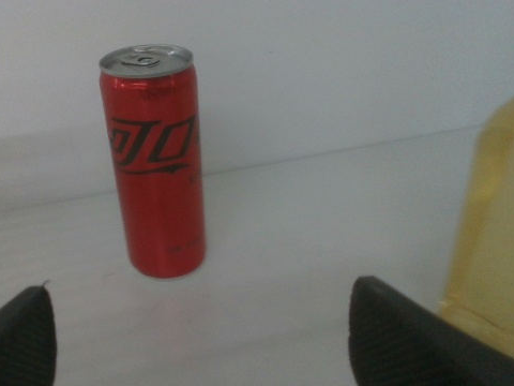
Given the gripper's current pointing direction, how far ahead of the fingertips is the can? Answer in inches. No need to be exact.
roughly 6in

Operator check: the can left or right of TCP?
left

